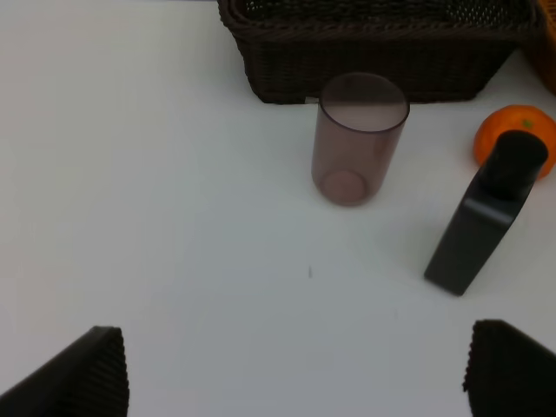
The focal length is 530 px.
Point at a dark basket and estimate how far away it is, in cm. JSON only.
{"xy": [440, 48], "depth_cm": 46.2}
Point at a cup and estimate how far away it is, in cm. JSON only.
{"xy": [363, 110], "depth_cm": 40.8}
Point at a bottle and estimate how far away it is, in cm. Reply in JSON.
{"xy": [497, 195], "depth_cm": 33.6}
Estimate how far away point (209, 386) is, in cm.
36.0
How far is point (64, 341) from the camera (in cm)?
37.2
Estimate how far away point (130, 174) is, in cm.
46.6
